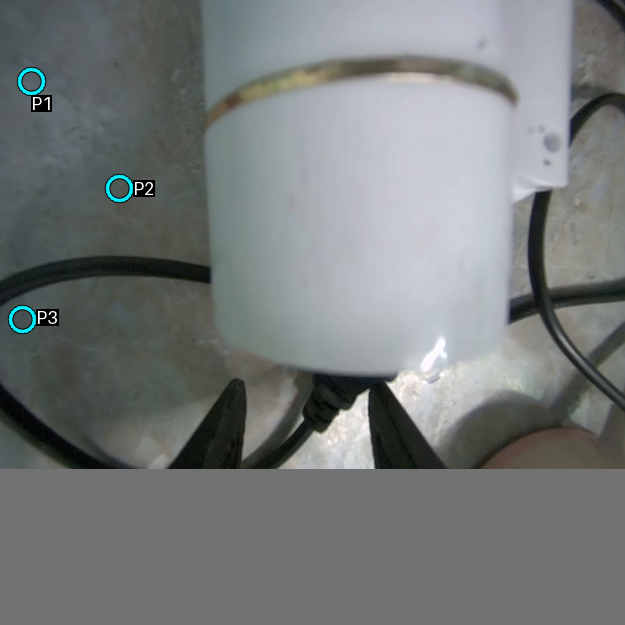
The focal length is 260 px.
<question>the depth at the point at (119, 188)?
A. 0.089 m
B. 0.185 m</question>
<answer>A.</answer>
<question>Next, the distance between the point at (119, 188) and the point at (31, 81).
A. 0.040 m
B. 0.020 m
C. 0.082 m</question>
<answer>A.</answer>
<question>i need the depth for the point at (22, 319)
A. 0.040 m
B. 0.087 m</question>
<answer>B.</answer>
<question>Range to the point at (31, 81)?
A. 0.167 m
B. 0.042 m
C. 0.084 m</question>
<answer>C.</answer>
